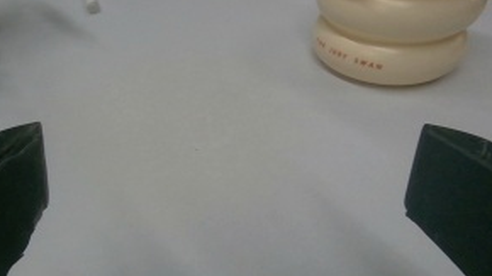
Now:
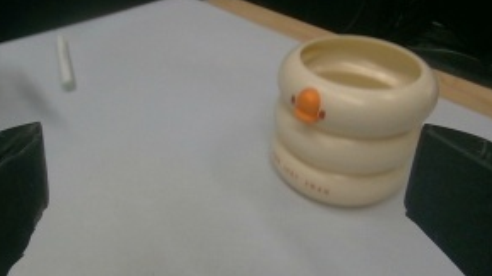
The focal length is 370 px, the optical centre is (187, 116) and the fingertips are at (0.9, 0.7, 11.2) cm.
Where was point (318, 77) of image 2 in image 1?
out of view
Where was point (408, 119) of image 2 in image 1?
out of view
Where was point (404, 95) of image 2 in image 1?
out of view
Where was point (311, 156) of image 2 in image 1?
[363, 27]
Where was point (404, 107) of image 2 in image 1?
out of view
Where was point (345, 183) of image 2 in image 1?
[401, 56]
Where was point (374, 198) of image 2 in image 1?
[433, 75]
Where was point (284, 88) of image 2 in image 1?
out of view
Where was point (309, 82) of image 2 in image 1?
out of view
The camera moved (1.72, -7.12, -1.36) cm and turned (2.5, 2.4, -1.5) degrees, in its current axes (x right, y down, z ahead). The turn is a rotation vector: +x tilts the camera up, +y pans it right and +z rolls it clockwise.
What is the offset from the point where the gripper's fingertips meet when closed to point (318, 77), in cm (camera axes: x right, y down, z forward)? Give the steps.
Match in image 1: out of view, so can't triangulate
Depth ≈ 23.4 cm
Right of the camera = (x - centre x) × depth / focal length = (318 - 187) × 23.4 / 370 = 8.3 cm
Down from the camera = (y - centre y) × depth / focal length = (77 - 116) × 23.4 / 370 = -2.5 cm
Offset = (right, down, depth) - fingertips = (8.3, -2.5, 23.4) - (0.9, 0.7, 11.2) = (7.4, -3.2, 12.2) cm
Between the fingers? no
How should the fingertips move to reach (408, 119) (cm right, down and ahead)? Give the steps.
Match in image 1: out of view, so can't triangulate
Depth ≈ 22.2 cm
Right of the camera = (x - centre x) × depth / focal length = (408 - 187) × 22.2 / 370 = 13.3 cm
Down from the camera = (y - centre y) × depth / focal length = (119 - 116) × 22.2 / 370 = 0.2 cm
Offset = (right, down, depth) - fingertips = (13.3, 0.2, 22.2) - (0.9, 0.7, 11.2) = (12.4, -0.5, 11.0) cm
Between the fingers? no
